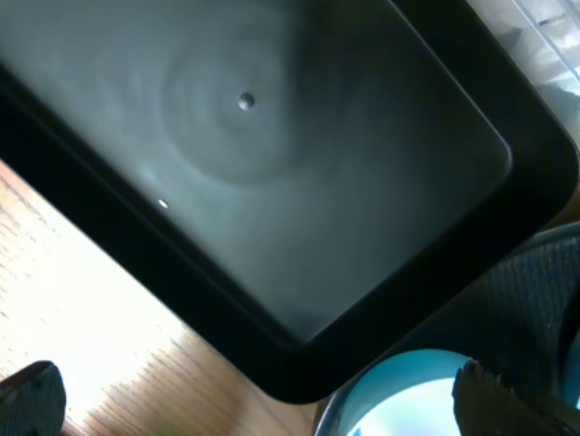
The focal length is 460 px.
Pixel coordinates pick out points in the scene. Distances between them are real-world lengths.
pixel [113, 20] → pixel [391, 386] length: 9.0 inches.
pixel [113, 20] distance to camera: 8.6 inches.
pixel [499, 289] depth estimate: 10.5 inches.
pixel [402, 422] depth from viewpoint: 9.0 inches.
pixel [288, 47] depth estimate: 8.9 inches.
